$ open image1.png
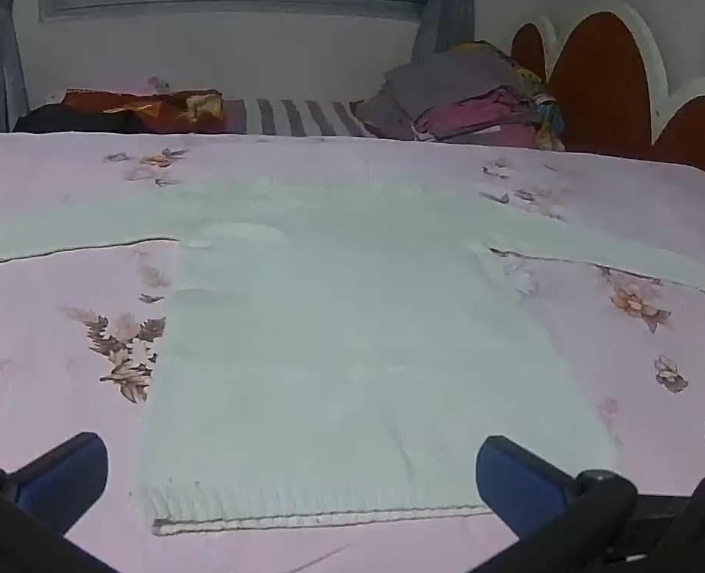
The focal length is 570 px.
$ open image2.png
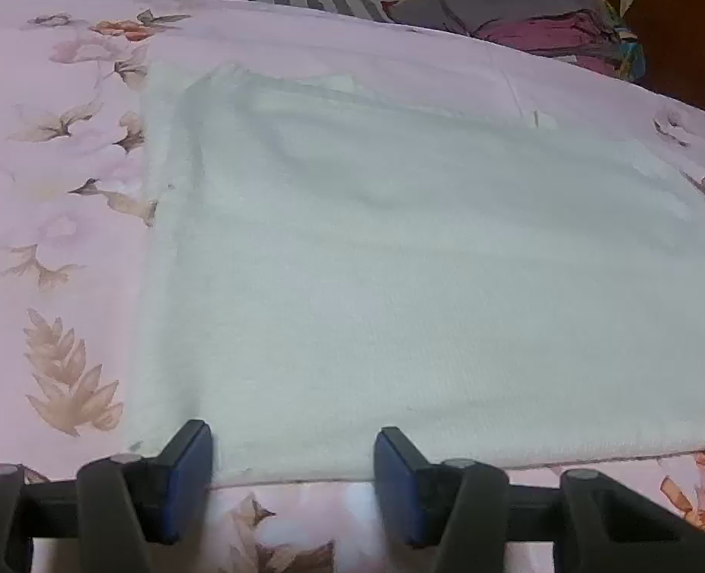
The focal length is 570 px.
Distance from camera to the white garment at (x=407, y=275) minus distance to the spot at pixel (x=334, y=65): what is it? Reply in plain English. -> Roughly -17.1 cm.
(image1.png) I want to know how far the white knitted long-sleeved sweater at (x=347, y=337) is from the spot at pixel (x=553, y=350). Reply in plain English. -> Looks like 19.9 cm.
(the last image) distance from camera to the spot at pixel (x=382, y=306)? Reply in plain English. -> Looks like 21.4 cm.
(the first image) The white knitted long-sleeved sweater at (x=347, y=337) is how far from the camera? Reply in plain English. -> 50.0 cm from the camera.
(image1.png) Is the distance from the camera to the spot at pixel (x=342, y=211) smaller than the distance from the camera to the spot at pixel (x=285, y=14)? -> Yes
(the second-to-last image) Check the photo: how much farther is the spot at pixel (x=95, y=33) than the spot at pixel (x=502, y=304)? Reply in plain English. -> Roughly 139.1 cm farther from the camera.
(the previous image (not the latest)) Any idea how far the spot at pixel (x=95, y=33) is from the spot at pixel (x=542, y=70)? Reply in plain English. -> It's about 179.2 cm.
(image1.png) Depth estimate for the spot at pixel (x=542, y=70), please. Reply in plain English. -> The camera is 205.7 cm from the spot at pixel (x=542, y=70).
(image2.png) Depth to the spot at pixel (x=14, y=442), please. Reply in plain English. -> 13.5 cm or so.
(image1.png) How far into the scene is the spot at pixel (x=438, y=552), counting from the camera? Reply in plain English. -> Roughly 31.9 cm.
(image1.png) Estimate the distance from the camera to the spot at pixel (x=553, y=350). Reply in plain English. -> Somewhere near 51.8 cm.
